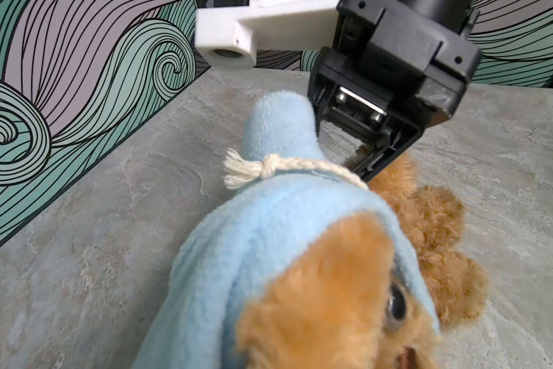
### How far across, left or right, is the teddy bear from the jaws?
Probably 7 mm right.

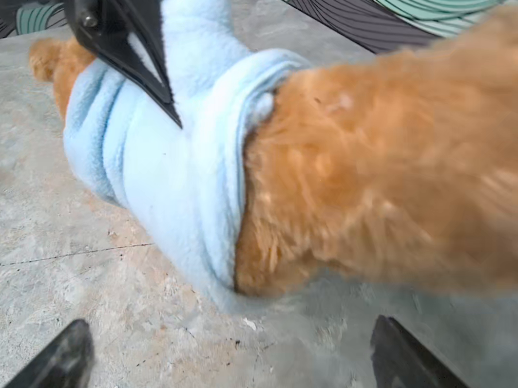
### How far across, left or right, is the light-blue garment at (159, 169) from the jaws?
Probably 26 mm left.

